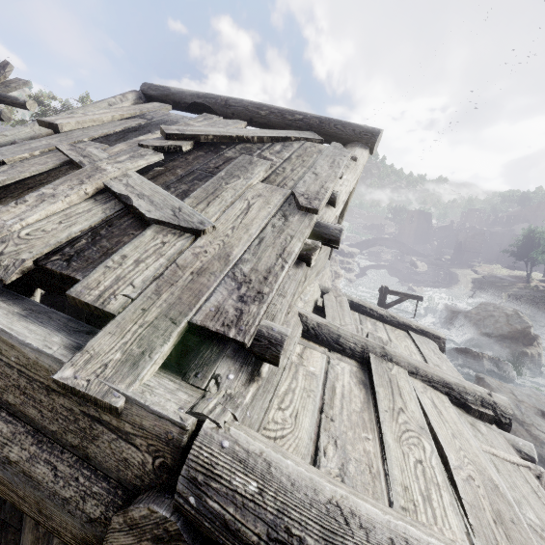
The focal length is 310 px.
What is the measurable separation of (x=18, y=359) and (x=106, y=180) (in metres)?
1.87

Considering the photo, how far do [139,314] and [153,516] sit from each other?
3.14 ft

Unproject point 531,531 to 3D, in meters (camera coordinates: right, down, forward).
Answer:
(1.47, 1.47, 1.83)

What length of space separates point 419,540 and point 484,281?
179 ft

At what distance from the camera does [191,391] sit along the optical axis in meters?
1.62

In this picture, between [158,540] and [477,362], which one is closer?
[158,540]

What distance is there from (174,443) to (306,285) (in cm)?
323

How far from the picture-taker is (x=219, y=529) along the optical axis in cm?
126

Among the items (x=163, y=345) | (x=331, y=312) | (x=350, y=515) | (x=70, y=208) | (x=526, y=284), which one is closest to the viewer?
(x=350, y=515)

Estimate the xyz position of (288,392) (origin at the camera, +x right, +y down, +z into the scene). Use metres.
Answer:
(0.11, 0.83, 2.20)

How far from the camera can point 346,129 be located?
204 inches

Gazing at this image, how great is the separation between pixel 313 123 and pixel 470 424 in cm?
482

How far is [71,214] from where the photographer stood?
2.51 m

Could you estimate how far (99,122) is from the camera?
4441 millimetres

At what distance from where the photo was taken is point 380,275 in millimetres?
46450

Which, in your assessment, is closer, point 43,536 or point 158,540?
point 158,540

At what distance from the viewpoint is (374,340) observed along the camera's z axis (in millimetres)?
3656

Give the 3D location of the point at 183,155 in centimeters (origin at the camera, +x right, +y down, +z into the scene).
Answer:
(-112, -148, 384)

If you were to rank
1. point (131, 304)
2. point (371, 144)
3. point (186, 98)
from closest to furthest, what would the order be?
point (131, 304)
point (371, 144)
point (186, 98)

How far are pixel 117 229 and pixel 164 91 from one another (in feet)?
17.0

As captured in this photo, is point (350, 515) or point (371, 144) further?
point (371, 144)

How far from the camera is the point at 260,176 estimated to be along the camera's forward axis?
11.2ft

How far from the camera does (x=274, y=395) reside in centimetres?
199
